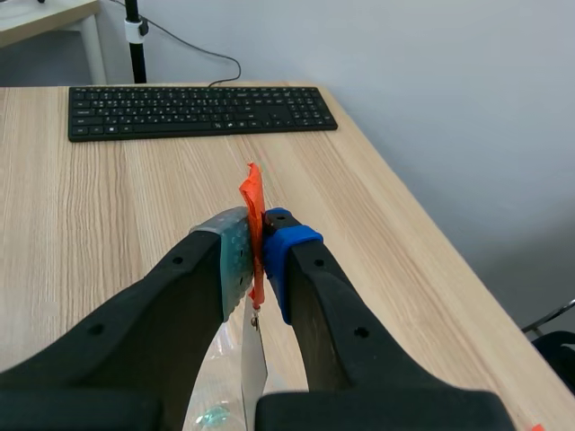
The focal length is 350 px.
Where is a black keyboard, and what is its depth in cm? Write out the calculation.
Position in the image: (104, 112)
Edge pixels: (68, 114), (331, 114)
Apparent size = 331 - 68 = 263 px
Real size: about 40.9 cm
Depth = focal length * real size / apparent size = 350 * 40.9 / 263 = 54.4 cm
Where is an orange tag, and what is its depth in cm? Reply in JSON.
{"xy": [254, 211], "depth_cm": 12.0}
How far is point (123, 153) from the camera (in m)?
0.481
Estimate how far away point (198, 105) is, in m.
0.562
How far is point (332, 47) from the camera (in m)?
0.662
